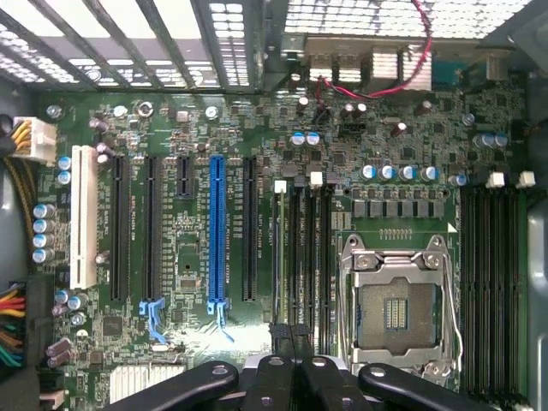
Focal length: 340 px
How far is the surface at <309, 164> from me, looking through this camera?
8.5in
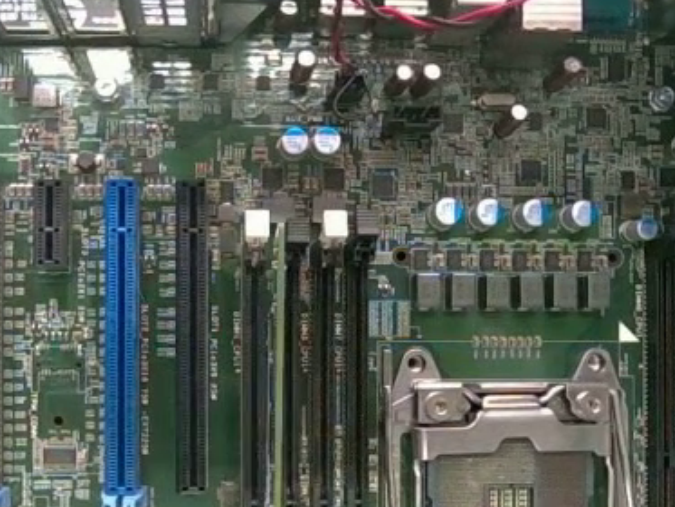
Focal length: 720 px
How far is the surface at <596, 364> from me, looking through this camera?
9.1in
